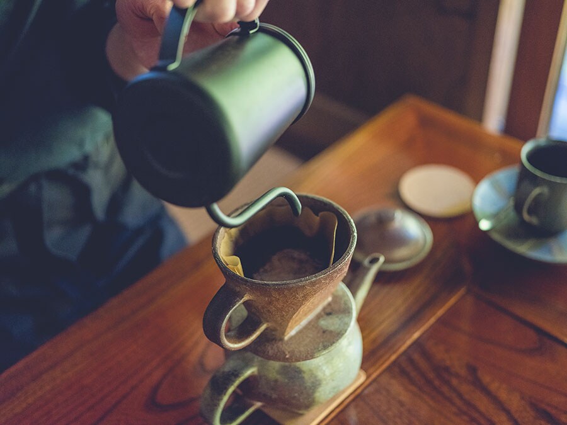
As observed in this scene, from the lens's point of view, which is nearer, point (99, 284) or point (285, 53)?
point (285, 53)

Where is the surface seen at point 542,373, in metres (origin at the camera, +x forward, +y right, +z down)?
(0.64, 0.30, 0.18)

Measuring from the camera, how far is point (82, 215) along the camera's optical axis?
3.10ft

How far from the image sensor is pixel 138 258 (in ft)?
3.35

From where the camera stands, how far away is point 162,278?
0.77m

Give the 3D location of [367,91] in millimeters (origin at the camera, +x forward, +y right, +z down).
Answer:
(1766, 264, -380)

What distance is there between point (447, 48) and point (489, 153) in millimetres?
618

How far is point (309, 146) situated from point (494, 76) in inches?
31.6

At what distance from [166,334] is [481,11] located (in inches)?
43.0

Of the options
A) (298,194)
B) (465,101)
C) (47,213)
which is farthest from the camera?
(465,101)

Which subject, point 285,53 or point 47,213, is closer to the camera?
point 285,53

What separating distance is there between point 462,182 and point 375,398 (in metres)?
0.43

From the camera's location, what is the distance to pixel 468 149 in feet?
3.21

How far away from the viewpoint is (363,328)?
0.71m

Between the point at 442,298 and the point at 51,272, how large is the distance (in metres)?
0.62

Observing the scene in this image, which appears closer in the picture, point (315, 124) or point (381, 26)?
point (381, 26)

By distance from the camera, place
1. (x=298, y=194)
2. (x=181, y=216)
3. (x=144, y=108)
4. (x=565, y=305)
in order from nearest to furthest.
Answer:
1. (x=144, y=108)
2. (x=298, y=194)
3. (x=565, y=305)
4. (x=181, y=216)

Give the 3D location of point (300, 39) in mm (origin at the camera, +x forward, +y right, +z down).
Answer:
(1851, 57, -569)

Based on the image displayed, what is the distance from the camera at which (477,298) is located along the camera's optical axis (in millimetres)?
733

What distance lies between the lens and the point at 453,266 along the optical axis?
0.78m

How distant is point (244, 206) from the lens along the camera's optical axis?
55cm

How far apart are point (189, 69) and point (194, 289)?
431mm

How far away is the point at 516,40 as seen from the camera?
132cm
